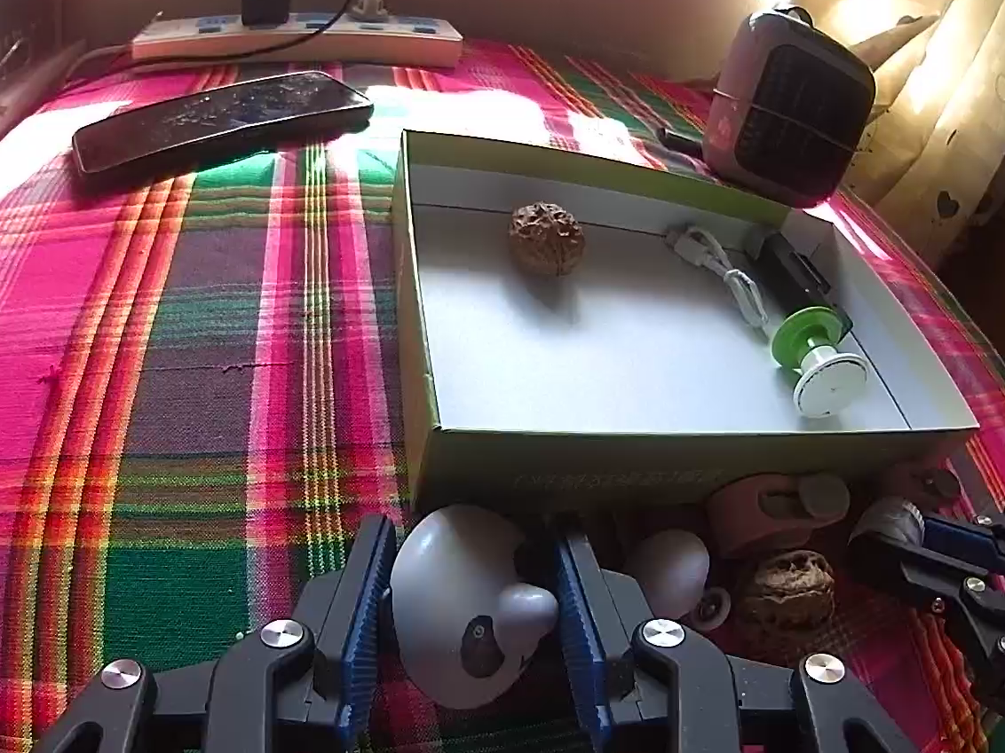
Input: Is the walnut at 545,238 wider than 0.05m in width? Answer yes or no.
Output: No
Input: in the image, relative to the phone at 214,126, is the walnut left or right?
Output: Right
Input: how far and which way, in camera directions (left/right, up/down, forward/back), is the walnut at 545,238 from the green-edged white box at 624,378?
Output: Left 0.025m, up 0.051m, forward 0.011m
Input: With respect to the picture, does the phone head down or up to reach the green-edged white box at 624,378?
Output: Down
